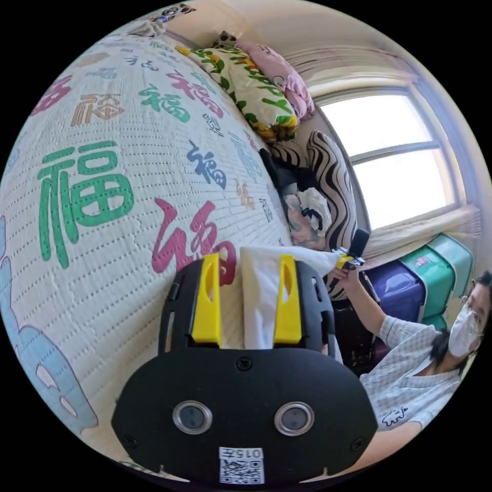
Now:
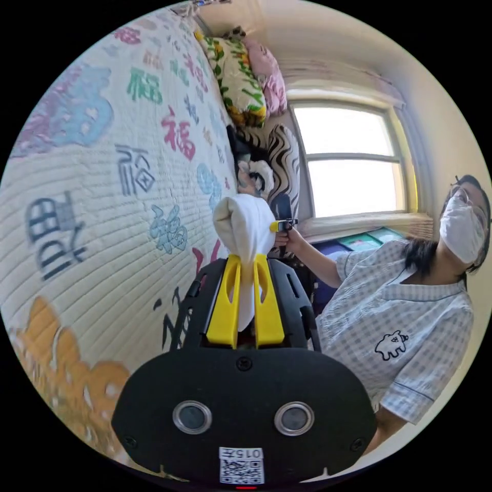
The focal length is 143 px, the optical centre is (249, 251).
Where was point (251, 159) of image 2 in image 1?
[299, 189]
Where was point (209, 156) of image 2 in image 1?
[255, 233]
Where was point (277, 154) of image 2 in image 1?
[324, 172]
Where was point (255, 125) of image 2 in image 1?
[288, 137]
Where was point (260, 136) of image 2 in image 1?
[297, 150]
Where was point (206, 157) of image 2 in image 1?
[253, 240]
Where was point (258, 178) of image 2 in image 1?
[312, 216]
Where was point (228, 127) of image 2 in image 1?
[262, 152]
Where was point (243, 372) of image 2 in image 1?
on the gripper
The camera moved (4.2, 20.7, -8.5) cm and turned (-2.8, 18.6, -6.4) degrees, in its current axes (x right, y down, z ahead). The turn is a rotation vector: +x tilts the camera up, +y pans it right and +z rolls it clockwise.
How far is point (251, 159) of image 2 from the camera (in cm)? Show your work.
In image 1: (299, 189)
Lens distortion: too large to triangulate
Estimated depth: about 69.6 cm
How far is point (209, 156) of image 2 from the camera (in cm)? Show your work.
In image 1: (255, 233)
Lens distortion: too large to triangulate
Estimated depth: about 33.0 cm
